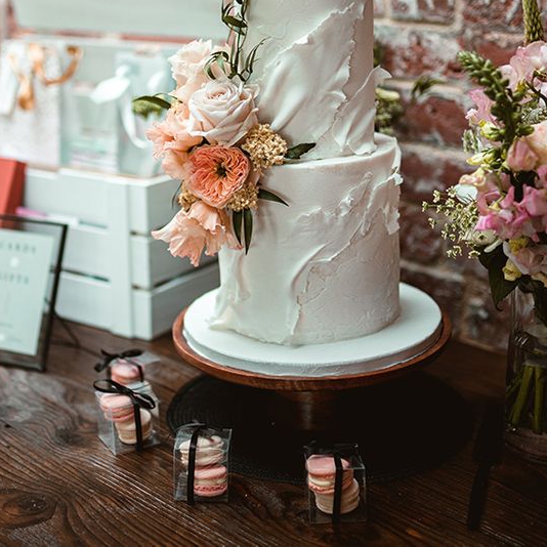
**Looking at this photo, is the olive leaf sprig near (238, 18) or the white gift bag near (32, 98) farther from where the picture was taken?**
Comparing how far the olive leaf sprig near (238, 18) and the white gift bag near (32, 98) are from the camera, the farther is the white gift bag.

